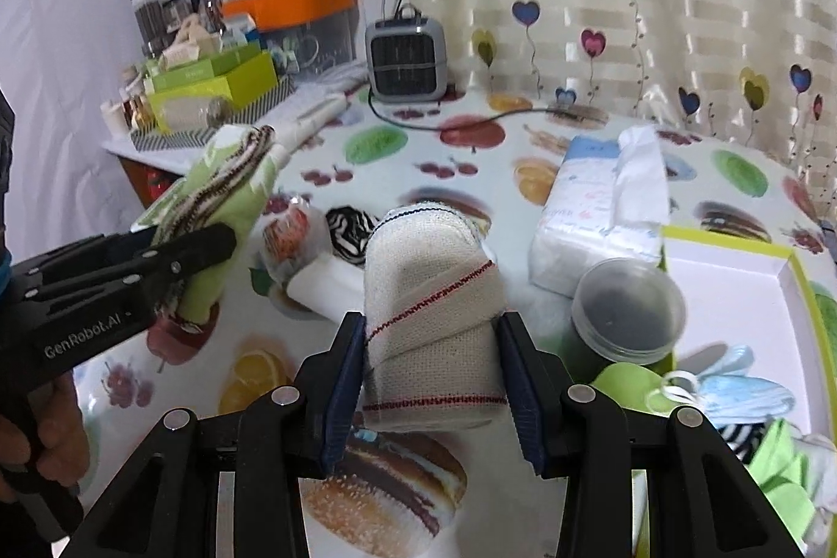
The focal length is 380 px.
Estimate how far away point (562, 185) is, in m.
0.262
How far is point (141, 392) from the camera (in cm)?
22.1
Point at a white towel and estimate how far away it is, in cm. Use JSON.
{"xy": [432, 288], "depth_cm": 11.0}
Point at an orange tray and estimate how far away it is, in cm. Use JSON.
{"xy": [310, 2], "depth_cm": 60.9}
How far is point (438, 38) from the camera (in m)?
0.492
